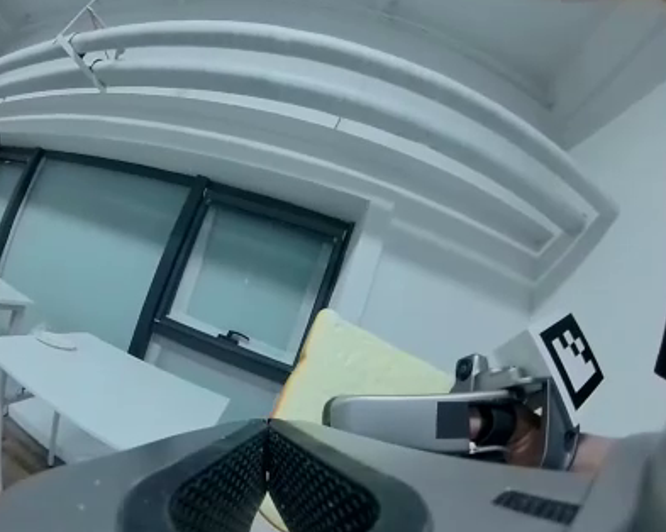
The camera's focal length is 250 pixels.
- the spot at pixel x=199, y=307 to the spot at pixel x=263, y=72 straight line (cm): 118.6
- far object the spot at pixel x=199, y=307 vs the spot at pixel x=341, y=293: spot at pixel x=199, y=307
- the spot at pixel x=288, y=141 depth (cm): 120.4
- the spot at pixel x=165, y=331 depth from viewpoint (cm): 114.1
- measured distance the spot at pixel x=92, y=100 to the spot at pixel x=165, y=331 (cm): 154.1
- the spot at pixel x=121, y=88 distance to camera (cm): 96.3
- sensor-to-spot at pixel x=263, y=72 distance (cm): 87.1
- depth at the spot at pixel x=92, y=100 (cm): 99.4
